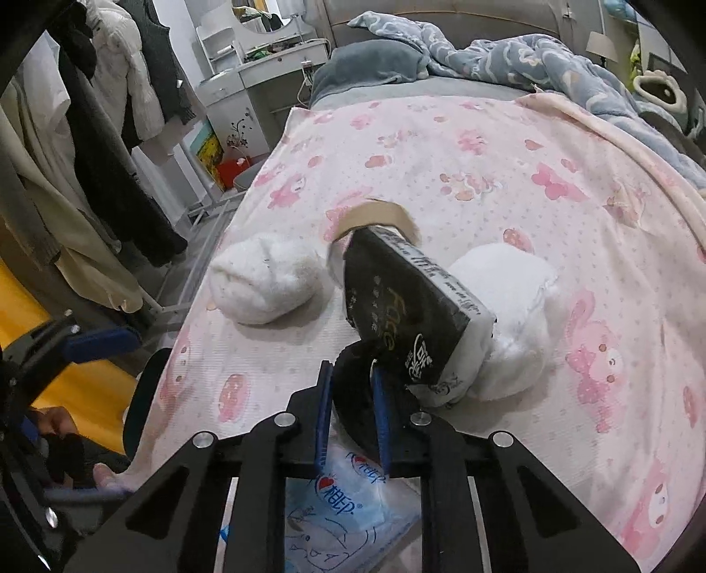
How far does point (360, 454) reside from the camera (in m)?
0.094

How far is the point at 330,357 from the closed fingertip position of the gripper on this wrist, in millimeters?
15

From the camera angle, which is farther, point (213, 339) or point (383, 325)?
point (213, 339)

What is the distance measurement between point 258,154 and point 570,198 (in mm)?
1652

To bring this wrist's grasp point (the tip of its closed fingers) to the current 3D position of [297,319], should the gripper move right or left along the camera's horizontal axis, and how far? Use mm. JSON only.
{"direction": "left", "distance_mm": 33}

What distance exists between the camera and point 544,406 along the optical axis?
9.4 cm

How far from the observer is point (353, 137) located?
32.5cm

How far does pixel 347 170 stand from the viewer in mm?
260

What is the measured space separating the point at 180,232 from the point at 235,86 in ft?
2.827

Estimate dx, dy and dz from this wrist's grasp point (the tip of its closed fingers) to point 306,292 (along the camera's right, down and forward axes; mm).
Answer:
(-26, -39, 16)

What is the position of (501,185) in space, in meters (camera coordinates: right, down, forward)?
(0.129, -0.097, 0.196)

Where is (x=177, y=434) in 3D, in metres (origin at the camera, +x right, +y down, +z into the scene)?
(-0.106, 0.084, 0.124)

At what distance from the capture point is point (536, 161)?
212mm

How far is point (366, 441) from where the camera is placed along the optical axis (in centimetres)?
9.3

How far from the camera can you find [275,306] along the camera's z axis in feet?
0.437

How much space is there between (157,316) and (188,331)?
2.966 ft

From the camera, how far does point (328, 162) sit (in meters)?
0.286

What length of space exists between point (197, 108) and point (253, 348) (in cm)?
107.9

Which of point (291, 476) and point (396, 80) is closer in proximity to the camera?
point (291, 476)

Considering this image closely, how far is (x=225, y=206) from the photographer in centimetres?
117.3

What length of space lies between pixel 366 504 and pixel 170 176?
59.14 inches

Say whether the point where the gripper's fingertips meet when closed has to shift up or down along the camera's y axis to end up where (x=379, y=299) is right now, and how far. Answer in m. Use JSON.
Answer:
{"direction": "up", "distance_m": 0.035}

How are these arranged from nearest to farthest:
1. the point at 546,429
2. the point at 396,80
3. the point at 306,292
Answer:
1. the point at 546,429
2. the point at 306,292
3. the point at 396,80

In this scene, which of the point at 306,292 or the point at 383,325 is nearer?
the point at 383,325

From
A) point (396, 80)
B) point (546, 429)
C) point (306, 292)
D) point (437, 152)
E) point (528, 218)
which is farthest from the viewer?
point (396, 80)

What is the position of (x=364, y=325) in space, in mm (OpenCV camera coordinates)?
(5, 12, 117)

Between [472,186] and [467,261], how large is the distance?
12.6 centimetres
